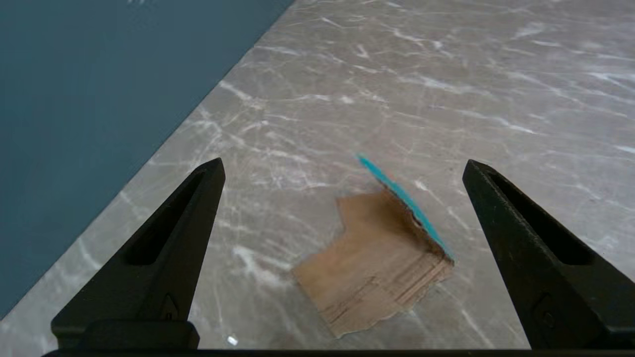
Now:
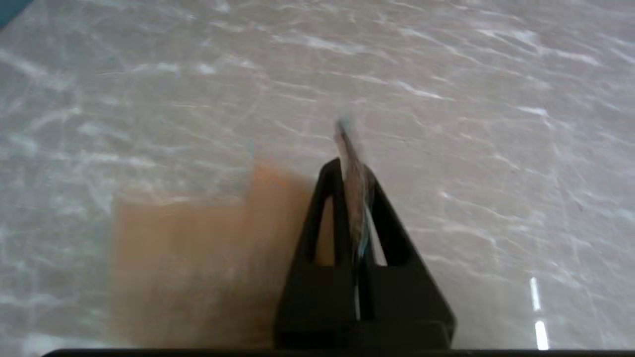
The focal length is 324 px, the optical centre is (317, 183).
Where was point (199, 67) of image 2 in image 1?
[343, 98]
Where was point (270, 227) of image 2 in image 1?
[377, 211]
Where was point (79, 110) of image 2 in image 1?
[267, 122]
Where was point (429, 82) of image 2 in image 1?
[526, 119]
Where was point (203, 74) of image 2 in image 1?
[345, 103]
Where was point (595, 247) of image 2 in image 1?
out of view
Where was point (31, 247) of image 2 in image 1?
[239, 199]
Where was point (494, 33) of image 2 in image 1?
[607, 76]
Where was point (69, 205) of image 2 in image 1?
[258, 179]
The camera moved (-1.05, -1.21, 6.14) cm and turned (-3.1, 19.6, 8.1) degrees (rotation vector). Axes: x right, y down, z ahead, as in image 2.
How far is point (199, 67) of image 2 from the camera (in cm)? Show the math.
In image 1: (343, 98)
Lens distortion: small
Corrected for the turn = (343, 98) rotated by (3.1, -19.6, -8.1) degrees = (215, 80)
Disparity in x = 215 - 199 = 16 px
Pixels from centre = 215 - 317 = -102 px
Depth = (focal length * move right - pixels from centre * move ahead) / disparity = (324 * (-1.05) - (-102) * 6.14) / 16 = (-340.2 - (-626.28)) / 16 = 286.08 / 16 = 17.9 cm
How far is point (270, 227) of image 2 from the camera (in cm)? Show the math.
In image 1: (377, 211)
Lens distortion: small
Corrected for the turn = (377, 211) rotated by (3.1, -19.6, -8.1) degrees = (267, 192)
Disparity in y = 192 - 227 = -35 px
Pixels from centre = 192 - 183 = 9 px
Depth = (focal length * move down - pixels from centre * move ahead) / disparity = (324 * (-1.21) - 9 * 6.14) / (-35) = (-392.04 - 55.26) / (-35) = -447.3 / (-35) = 12.8 cm
